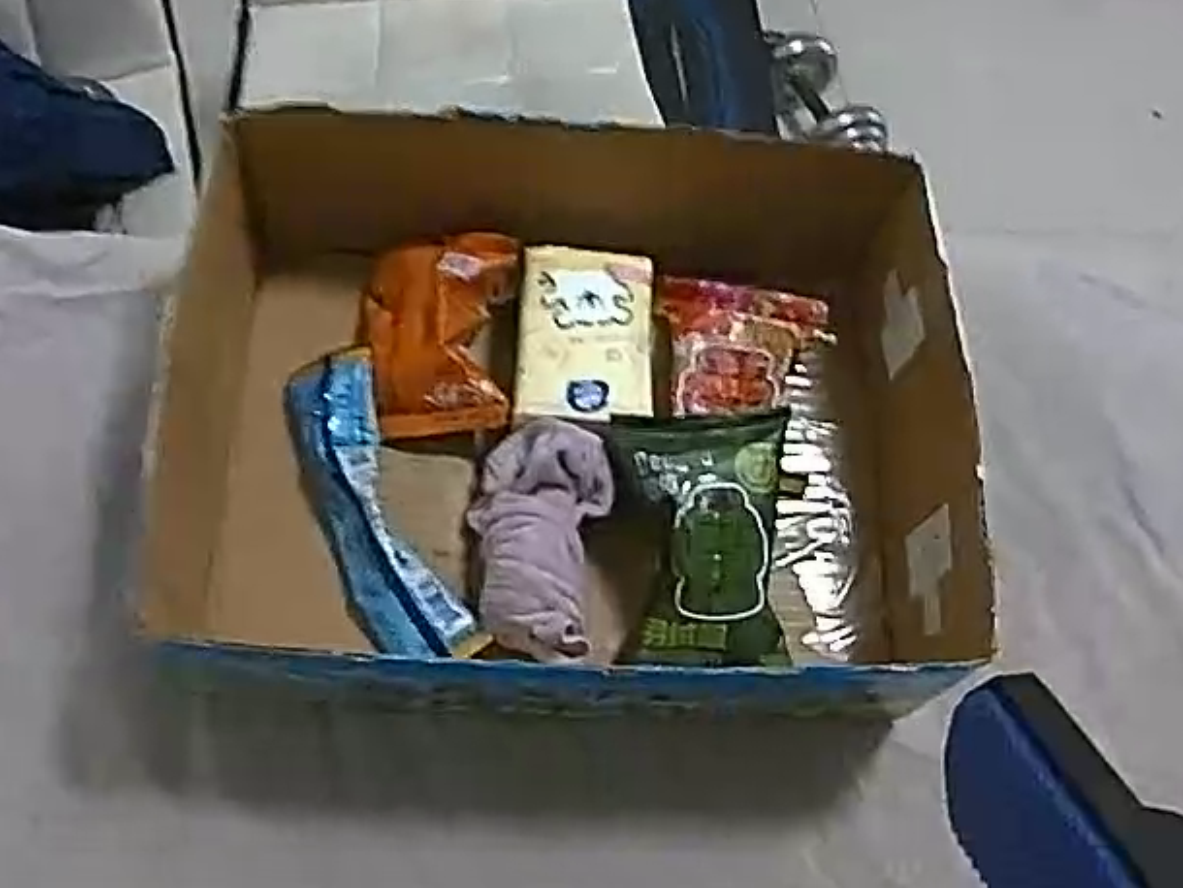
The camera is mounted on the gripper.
Which direction, as seen by the camera, would carry the blue packet @ (x=357, y=508) away from the cream pack @ (x=584, y=334) rather than toward it: left or right?
Left.
Assuming grippers parked at each side edge of the image and the closer one picks things up, will the right gripper pick up the cardboard box @ (x=212, y=489)?
No.
Sliding the camera sideways to get the cardboard box @ (x=212, y=489) out of the shot quickest, which way should it move, left or right?
Right.
